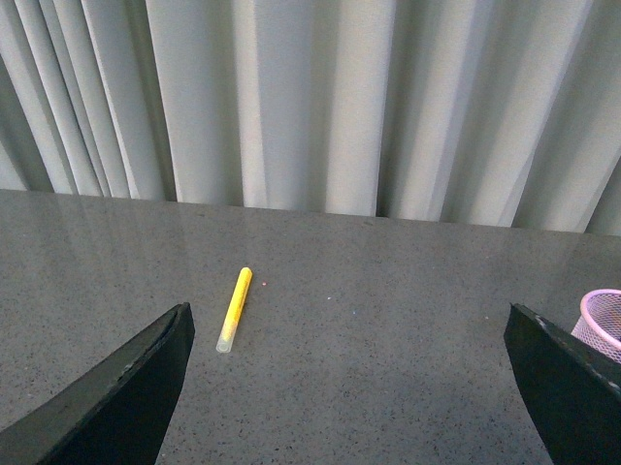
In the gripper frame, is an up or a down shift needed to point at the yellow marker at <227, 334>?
You'd move down.
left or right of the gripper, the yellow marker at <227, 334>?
Easy: left.
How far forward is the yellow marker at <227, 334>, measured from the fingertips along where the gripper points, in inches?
9.0 inches more.
